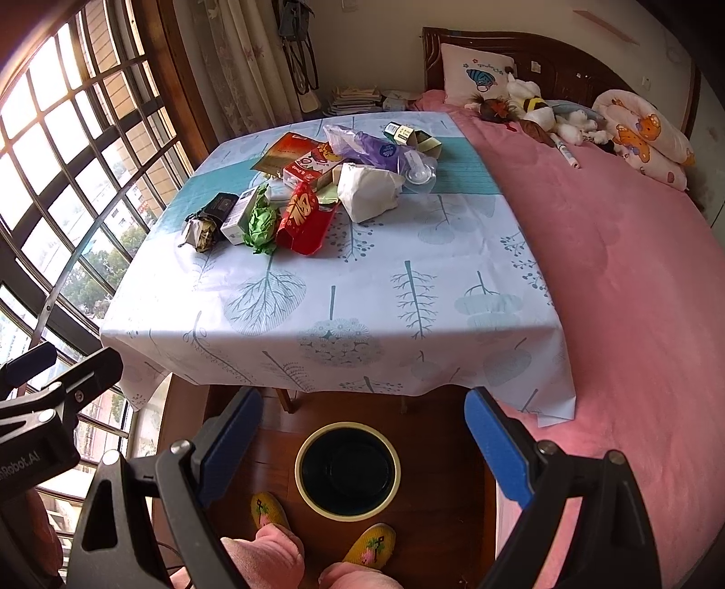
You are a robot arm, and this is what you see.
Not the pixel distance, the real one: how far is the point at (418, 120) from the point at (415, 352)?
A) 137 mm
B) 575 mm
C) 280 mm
B) 575 mm
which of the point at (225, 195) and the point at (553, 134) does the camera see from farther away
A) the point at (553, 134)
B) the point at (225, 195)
A) the point at (553, 134)
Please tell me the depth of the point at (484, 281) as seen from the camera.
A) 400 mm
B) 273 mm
B) 273 mm
